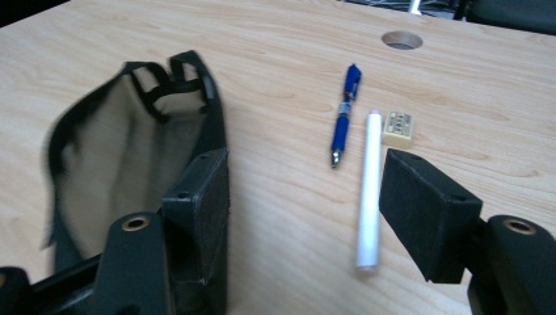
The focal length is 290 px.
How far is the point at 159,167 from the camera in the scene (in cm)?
23.6

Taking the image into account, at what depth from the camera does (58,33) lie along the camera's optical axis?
41.6cm

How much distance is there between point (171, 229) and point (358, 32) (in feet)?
1.249

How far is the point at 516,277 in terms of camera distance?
5.2 cm

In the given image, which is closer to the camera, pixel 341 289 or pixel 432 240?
pixel 432 240

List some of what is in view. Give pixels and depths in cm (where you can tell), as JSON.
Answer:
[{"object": "small eraser", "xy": [397, 129], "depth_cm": 23.5}, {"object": "white stick", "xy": [370, 190], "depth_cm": 20.1}, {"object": "black mesh pouch", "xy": [123, 163]}]

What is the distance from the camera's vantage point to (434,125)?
0.254 metres

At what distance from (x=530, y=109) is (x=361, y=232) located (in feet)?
0.721

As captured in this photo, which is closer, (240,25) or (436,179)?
(436,179)

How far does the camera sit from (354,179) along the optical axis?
21.9 cm

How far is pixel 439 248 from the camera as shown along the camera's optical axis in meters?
0.073

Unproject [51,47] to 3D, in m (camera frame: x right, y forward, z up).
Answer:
(-0.310, 0.388, 0.150)

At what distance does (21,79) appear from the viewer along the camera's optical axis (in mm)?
338

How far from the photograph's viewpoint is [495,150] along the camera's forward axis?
23.2 cm

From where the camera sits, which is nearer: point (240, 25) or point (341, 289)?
point (341, 289)

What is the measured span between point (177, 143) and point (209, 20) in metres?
0.255

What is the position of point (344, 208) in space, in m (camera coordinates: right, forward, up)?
(0.048, 0.204, -0.036)

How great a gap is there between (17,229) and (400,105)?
0.330m
